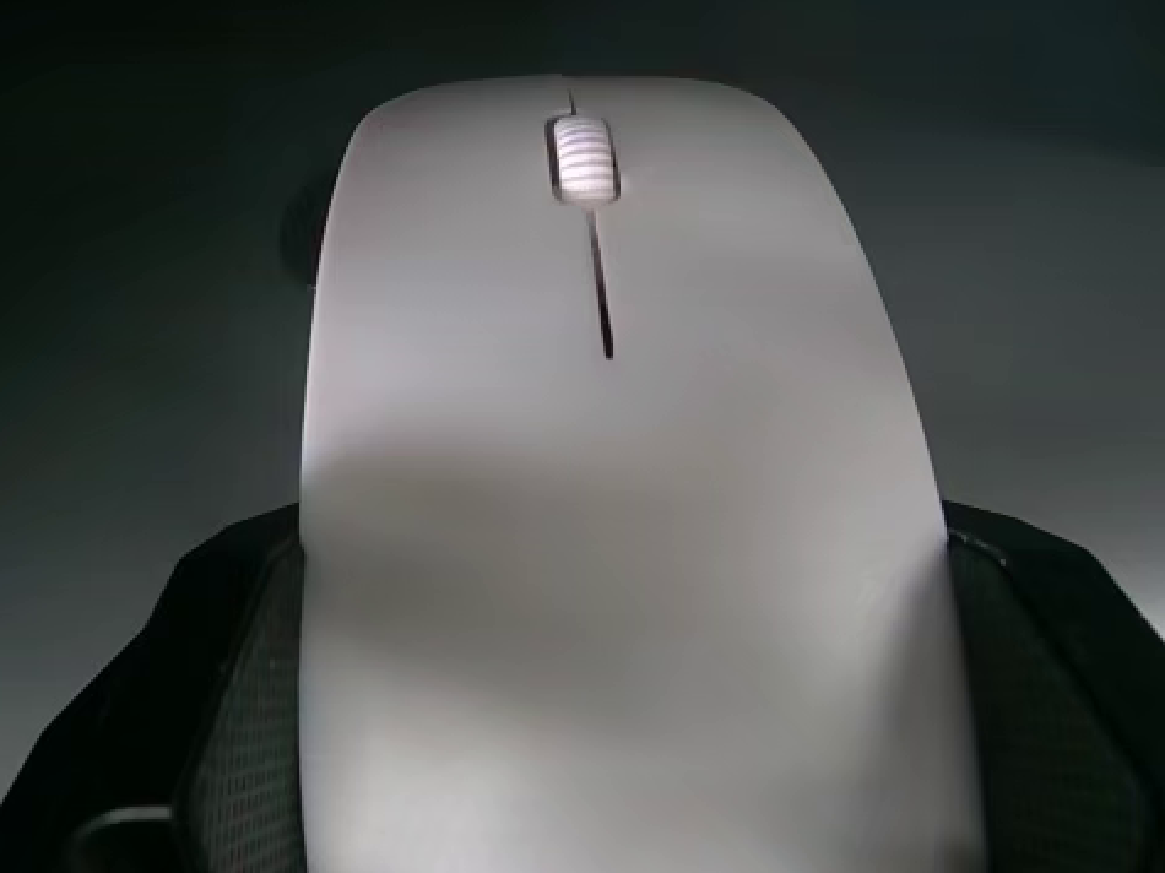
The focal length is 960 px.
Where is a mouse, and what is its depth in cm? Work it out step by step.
Location: (636, 729)
Edges: (305, 552), (943, 552)
Size in pixels = 943 - 305 = 638 px
Real size ≈ 5.4 cm
Distance = focal length * real size / size in pixels = 960 * 5.4 / 638 = 8.1 cm
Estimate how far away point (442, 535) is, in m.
0.081
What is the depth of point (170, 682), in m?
0.065
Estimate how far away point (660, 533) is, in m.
0.081
